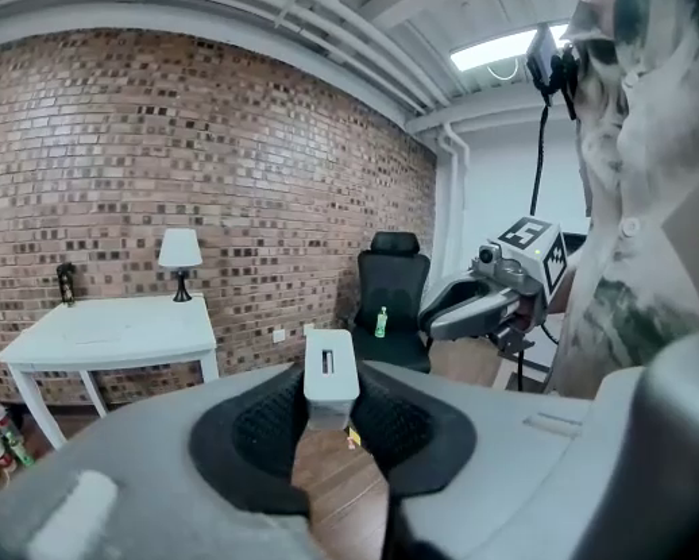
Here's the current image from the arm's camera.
Which one's further back, pixel (452, 184) or pixel (377, 141)? Pixel (452, 184)
Is the gap between the camera and pixel (344, 162) smaller than 2 ft? Yes or no? No
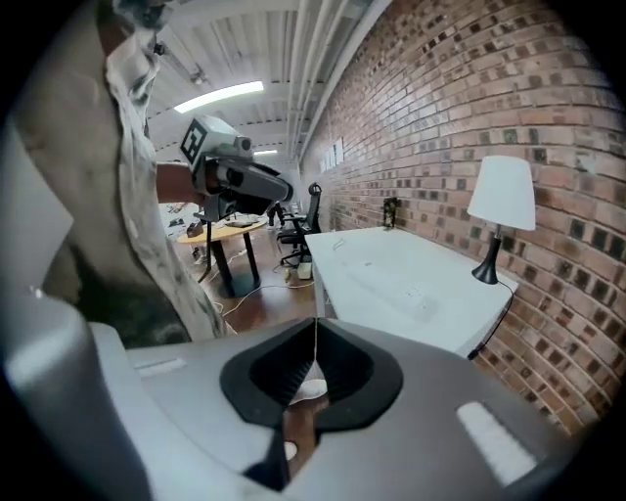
Which one's further back, pixel (249, 186) or pixel (335, 211)? Pixel (335, 211)
Is the gap between the camera and pixel (268, 299) smaller than 7.6 ft? Yes or no? Yes
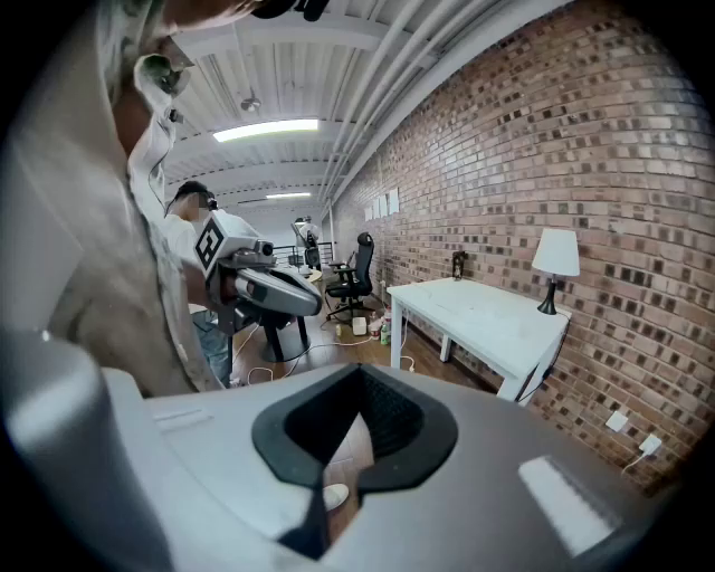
Which one's further back, pixel (266, 352) or pixel (308, 198)? Pixel (308, 198)
Is the gap between the camera and pixel (423, 161) smaller than 3 ft? Yes or no? No
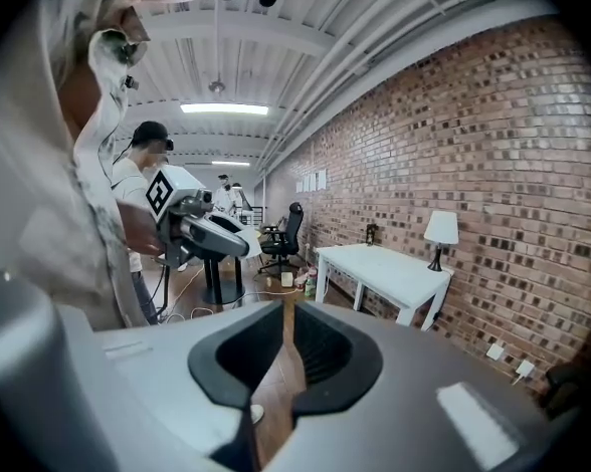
Which one's further back, pixel (317, 241) or pixel (303, 224)? Pixel (303, 224)
Is the gap between the camera and pixel (280, 180) smaller than 30 ft? Yes or no? Yes
